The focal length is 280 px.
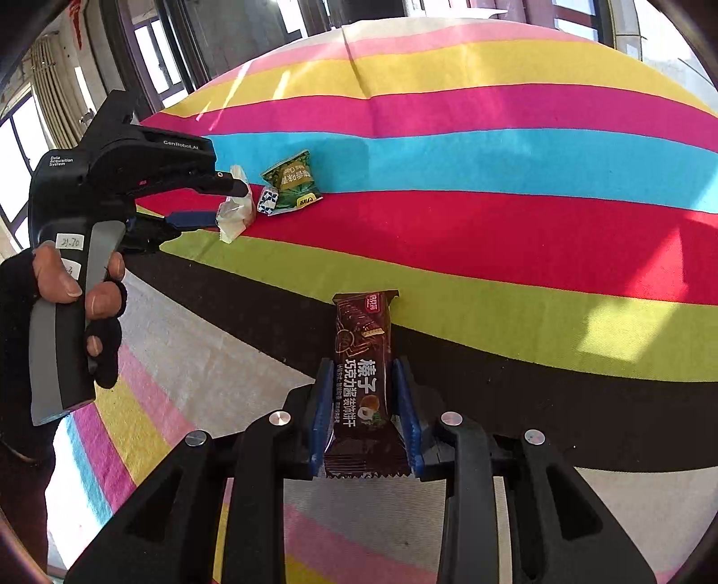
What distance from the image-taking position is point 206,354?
0.158m

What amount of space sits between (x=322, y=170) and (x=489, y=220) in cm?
16.4

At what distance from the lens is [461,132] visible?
0.603 ft

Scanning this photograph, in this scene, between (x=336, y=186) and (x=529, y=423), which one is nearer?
(x=529, y=423)

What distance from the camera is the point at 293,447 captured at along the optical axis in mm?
70

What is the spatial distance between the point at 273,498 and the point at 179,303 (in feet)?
0.670

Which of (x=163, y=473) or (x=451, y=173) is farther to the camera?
(x=451, y=173)

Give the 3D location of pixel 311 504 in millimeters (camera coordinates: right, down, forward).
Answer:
(-21, 89, 95)

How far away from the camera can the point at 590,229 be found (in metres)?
0.120

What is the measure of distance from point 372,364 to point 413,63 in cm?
24.6

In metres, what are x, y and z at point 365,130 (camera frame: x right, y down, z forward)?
(0.005, -0.159, 0.228)

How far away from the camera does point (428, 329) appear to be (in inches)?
5.53

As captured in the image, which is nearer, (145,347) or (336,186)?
(145,347)

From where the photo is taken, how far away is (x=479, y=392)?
11.3 centimetres

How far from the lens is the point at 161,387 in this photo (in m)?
0.147

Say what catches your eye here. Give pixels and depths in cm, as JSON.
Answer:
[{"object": "white packet", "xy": [236, 213], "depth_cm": 22.6}, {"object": "green packet", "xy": [292, 179], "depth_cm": 23.7}, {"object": "cloth", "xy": [493, 234], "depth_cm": 15.6}, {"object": "brown chocolate wafer bar", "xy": [362, 359], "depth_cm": 12.1}, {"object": "small blue-and-white packet", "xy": [269, 201], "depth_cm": 23.6}]

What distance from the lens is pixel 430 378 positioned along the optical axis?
0.405ft

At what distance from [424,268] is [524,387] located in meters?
0.091
